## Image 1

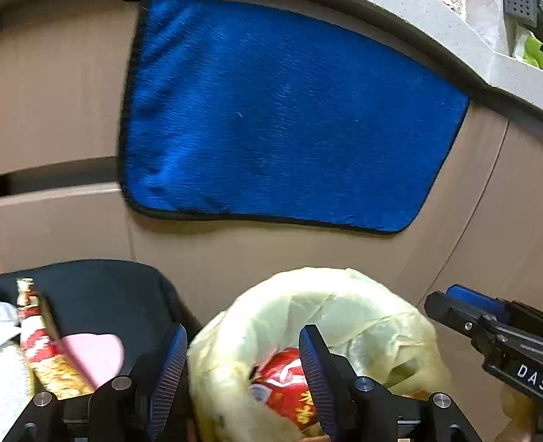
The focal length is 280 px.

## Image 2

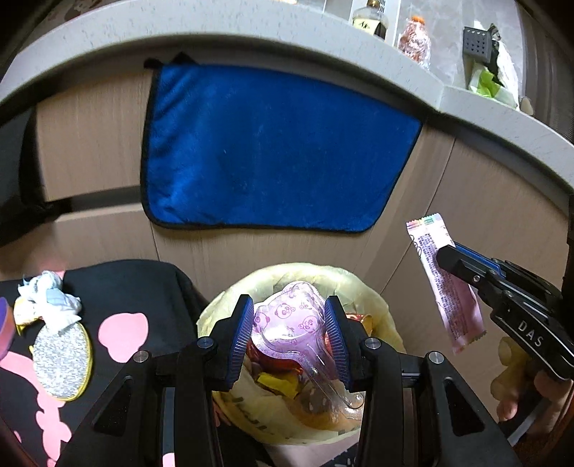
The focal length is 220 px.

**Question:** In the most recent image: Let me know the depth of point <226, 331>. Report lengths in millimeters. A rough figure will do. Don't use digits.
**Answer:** Eighty-six millimetres.

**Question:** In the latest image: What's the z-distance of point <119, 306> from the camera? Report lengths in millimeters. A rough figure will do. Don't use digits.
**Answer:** One hundred ninety-eight millimetres.

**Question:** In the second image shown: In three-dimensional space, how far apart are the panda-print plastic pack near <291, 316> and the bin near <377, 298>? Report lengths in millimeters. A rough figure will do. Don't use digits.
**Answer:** One hundred ninety-six millimetres.

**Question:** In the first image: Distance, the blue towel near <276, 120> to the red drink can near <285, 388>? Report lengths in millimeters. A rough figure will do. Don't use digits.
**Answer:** Two hundred sixty-three millimetres.

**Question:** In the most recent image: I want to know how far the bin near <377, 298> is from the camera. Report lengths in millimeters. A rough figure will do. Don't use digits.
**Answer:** Two hundred seventy-six millimetres.

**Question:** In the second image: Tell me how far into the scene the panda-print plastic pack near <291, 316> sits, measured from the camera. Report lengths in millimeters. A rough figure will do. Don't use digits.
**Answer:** One hundred twenty-four millimetres.

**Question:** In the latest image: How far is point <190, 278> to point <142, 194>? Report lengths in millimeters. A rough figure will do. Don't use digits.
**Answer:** One hundred fifty-three millimetres.

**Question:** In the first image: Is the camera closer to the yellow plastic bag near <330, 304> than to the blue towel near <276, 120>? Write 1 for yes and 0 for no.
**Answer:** 0

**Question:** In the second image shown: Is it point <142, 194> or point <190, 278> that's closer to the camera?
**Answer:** Point <142, 194>.

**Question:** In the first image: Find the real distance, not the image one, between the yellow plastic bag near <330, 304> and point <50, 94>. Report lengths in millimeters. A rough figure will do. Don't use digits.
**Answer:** Three hundred thirty-eight millimetres.

